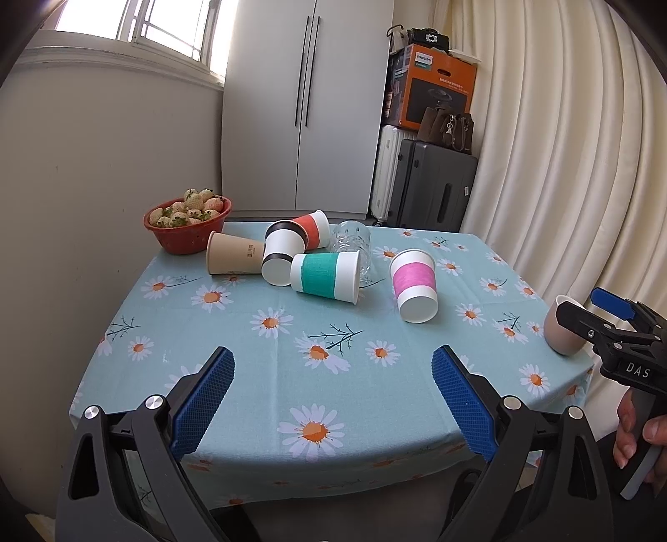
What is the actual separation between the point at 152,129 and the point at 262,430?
3.250ft

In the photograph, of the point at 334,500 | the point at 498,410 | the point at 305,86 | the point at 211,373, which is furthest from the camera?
the point at 305,86

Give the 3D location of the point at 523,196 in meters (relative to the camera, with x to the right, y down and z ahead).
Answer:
(0.851, -0.371, 0.891)

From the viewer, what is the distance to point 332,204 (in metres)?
1.714

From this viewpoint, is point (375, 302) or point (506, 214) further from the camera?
point (506, 214)

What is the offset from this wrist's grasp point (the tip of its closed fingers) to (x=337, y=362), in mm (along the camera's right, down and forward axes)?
(3, 59, 153)

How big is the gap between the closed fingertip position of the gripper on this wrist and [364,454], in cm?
14.4

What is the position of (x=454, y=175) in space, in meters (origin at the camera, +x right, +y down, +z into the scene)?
(0.620, -0.537, 1.160)

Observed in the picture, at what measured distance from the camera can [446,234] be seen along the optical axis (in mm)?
647

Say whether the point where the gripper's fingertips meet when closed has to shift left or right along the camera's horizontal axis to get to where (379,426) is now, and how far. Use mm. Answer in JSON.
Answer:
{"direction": "right", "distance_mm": 43}

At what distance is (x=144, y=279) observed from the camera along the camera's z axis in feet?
1.177

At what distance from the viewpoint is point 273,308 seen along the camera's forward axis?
0.346 metres

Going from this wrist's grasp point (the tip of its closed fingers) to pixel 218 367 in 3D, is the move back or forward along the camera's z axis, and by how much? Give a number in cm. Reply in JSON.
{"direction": "back", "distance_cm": 3.5}

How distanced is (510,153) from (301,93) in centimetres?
121.5

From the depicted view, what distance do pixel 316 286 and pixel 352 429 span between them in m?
0.193

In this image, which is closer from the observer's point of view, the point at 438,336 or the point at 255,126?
the point at 438,336

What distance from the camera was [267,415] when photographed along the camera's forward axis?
0.216 meters

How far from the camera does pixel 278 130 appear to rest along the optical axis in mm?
1378

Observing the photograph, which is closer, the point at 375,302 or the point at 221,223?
the point at 375,302

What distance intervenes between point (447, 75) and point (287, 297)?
1512mm

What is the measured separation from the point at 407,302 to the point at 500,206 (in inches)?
42.14

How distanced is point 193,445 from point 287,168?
1.673m

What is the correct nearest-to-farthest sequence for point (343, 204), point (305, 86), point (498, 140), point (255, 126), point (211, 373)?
point (211, 373)
point (498, 140)
point (305, 86)
point (255, 126)
point (343, 204)

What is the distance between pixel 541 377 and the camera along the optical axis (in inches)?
10.42

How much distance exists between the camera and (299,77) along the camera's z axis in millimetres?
1194

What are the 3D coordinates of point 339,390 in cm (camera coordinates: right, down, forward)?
(0.5, 11.6, 25.2)

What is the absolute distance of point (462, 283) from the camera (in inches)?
17.77
